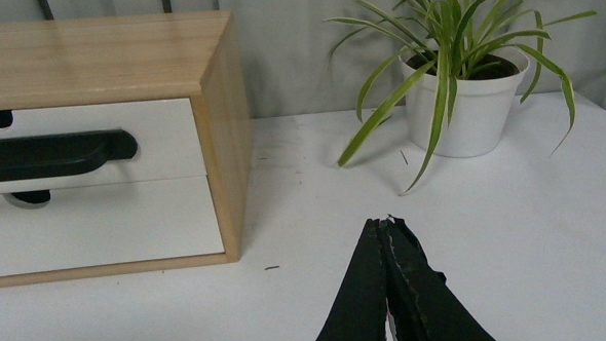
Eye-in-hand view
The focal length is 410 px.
Query: Check whether the drawer at column 136, row 222 sits less than 10 inches away from the jaw tips. Return a boolean.
Result: false
